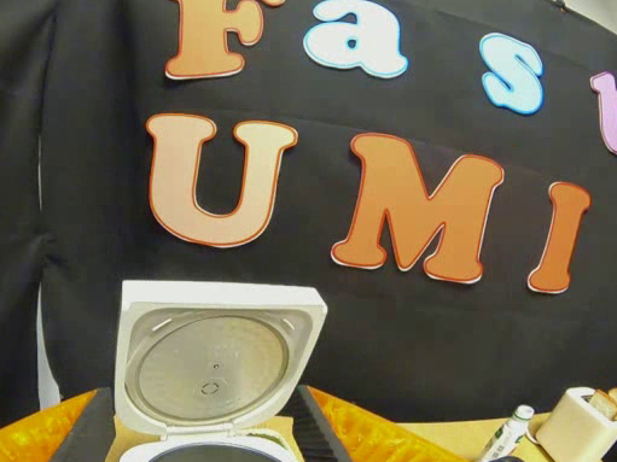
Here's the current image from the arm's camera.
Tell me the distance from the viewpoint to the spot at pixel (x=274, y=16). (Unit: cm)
Roughly 77.9 centimetres from the viewpoint.
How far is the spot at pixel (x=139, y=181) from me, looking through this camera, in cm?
Roughly 84.0 centimetres from the viewpoint.
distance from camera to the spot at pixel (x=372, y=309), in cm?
It's roughly 85.6 centimetres from the lens.
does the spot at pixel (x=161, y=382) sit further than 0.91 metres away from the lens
No.
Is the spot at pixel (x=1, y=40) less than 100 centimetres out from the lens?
Yes.
